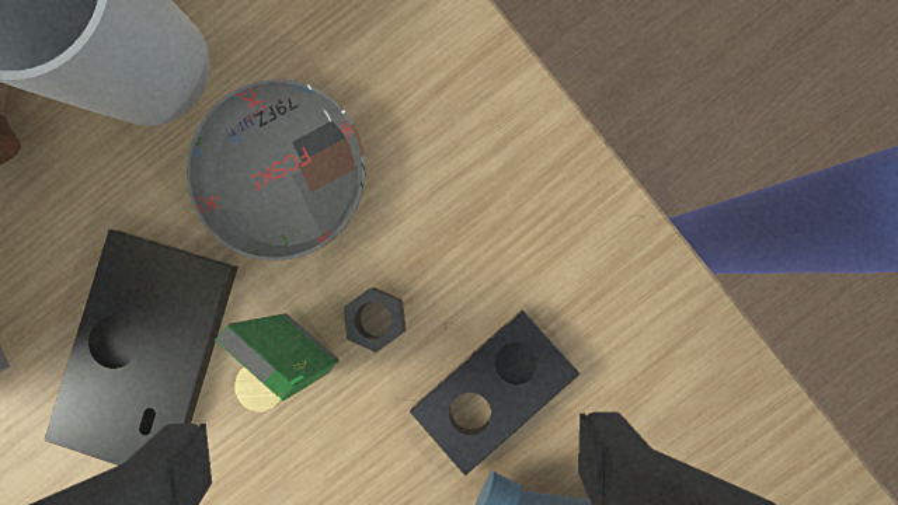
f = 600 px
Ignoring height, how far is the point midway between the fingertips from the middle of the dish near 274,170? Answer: 11.7 cm.
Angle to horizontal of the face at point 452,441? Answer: 0°.
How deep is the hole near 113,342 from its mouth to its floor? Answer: 0.7 cm.
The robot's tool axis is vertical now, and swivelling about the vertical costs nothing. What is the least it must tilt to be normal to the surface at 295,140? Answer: 0°.
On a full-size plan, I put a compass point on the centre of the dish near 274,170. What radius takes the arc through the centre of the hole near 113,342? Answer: 11.4 cm.
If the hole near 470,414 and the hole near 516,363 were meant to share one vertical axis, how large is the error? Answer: 3.1 cm.
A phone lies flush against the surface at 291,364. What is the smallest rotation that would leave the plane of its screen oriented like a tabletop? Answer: 90°.
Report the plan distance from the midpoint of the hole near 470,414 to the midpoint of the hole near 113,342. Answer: 17.3 cm.
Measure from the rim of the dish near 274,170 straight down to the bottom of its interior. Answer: 1.3 cm.
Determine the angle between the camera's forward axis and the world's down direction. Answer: 5°.
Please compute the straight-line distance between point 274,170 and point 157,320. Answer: 9.0 cm.
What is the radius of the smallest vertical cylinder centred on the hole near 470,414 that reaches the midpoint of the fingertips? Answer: 2.6 cm.
